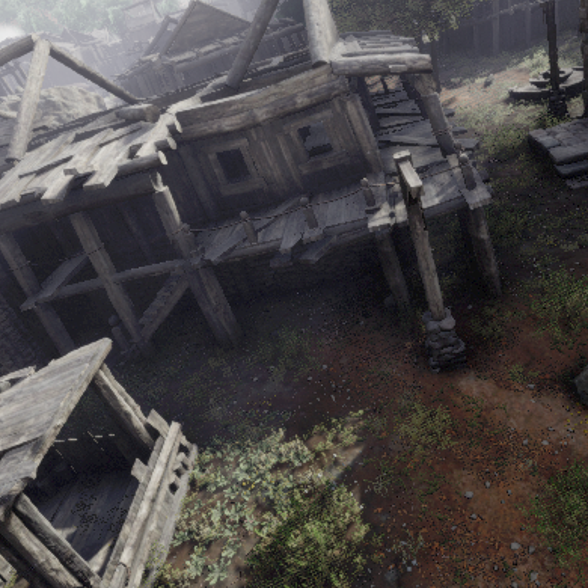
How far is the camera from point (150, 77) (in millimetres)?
43233

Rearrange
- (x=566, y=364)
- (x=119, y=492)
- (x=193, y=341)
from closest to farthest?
(x=566, y=364) < (x=119, y=492) < (x=193, y=341)

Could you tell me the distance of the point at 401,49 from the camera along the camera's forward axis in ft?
43.2

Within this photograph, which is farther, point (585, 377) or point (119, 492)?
point (119, 492)

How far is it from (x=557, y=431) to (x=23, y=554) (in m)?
8.24

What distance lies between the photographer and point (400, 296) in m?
12.1

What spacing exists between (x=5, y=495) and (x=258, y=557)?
4.01 meters

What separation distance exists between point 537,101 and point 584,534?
21918 millimetres

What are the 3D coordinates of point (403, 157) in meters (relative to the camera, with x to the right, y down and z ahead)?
(1.91, -2.38, 8.06)

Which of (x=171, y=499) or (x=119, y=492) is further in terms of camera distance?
(x=119, y=492)

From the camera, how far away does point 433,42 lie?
27.2 meters

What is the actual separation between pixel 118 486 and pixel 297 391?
4110 millimetres

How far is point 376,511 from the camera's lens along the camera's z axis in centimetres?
828

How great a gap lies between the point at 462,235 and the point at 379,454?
7962 mm

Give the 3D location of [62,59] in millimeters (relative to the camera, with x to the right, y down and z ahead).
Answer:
(-8086, -8316, 17078)

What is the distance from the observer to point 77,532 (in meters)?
9.90

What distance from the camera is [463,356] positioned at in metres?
10.1

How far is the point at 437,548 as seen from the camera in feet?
24.6

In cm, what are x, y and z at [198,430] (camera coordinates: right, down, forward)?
(-205, 295, 1111)

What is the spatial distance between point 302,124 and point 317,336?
18.2 ft

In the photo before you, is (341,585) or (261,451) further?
(261,451)

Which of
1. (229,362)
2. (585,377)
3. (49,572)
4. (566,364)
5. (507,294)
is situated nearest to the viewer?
(49,572)

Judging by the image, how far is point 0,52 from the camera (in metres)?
16.6
